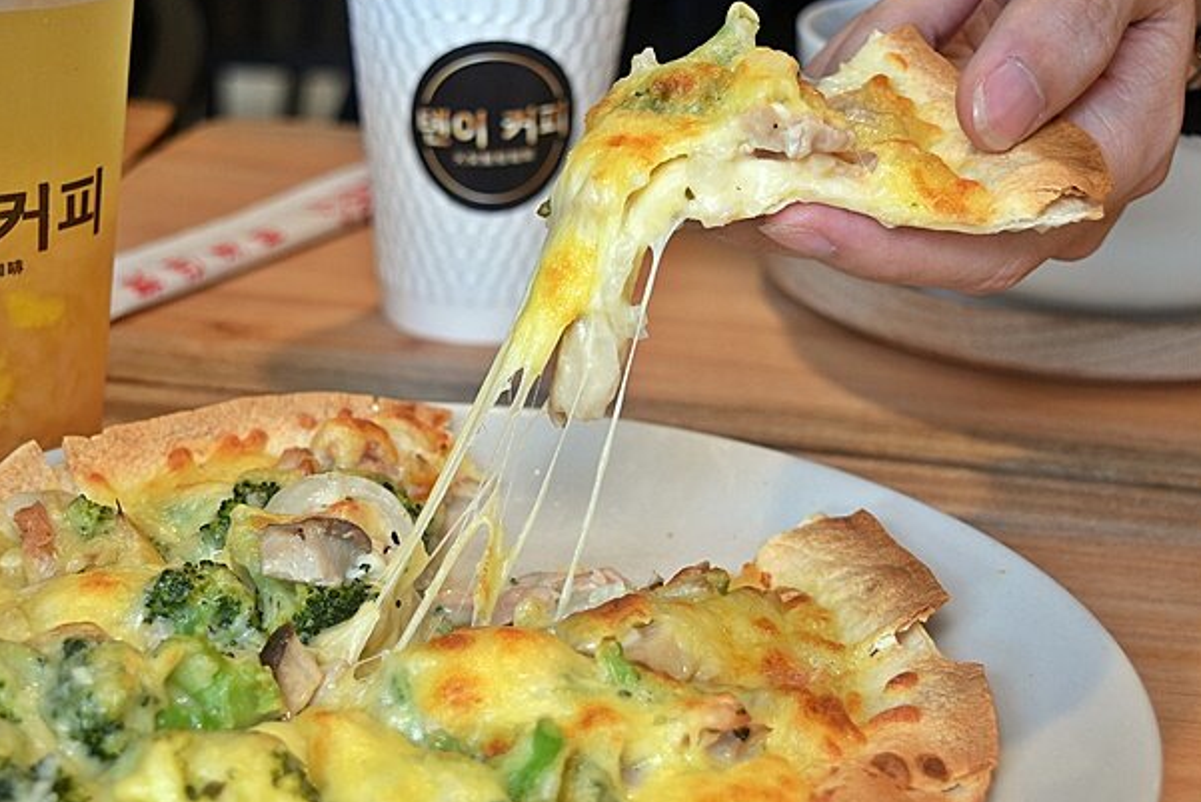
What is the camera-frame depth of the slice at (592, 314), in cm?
48.2
